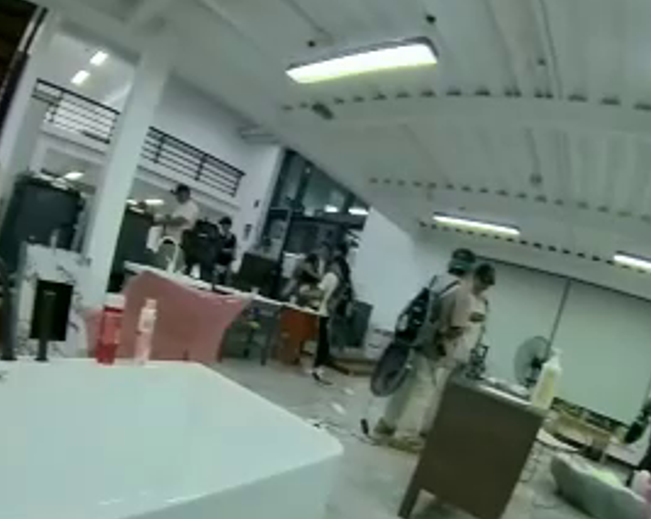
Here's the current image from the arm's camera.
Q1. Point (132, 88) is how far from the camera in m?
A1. 3.04 m.

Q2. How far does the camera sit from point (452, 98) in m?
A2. 3.09 m.

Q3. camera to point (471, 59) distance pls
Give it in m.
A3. 2.56 m.

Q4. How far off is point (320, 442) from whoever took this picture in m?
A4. 0.86 m.

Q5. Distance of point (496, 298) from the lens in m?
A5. 4.93 m.

